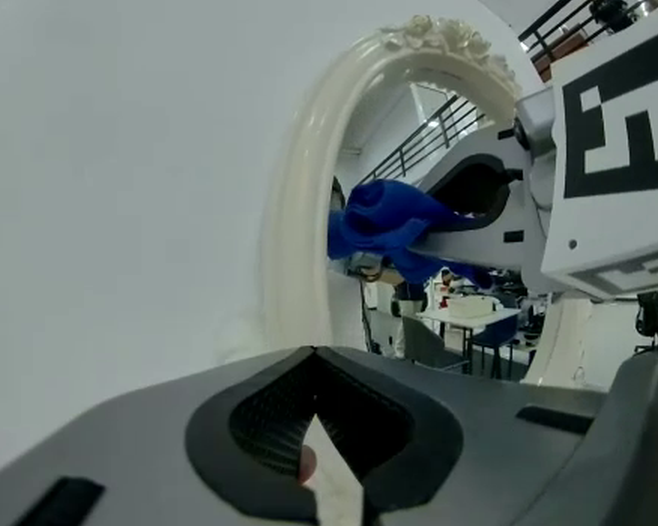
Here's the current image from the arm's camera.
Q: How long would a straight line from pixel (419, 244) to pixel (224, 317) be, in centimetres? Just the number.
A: 15.5
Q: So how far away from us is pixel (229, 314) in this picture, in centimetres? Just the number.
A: 15.6
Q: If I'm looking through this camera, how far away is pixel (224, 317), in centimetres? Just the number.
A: 15.5
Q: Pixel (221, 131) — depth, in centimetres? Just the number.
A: 15.2
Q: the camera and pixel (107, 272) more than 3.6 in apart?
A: Yep.
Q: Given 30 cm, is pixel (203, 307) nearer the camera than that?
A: Yep.
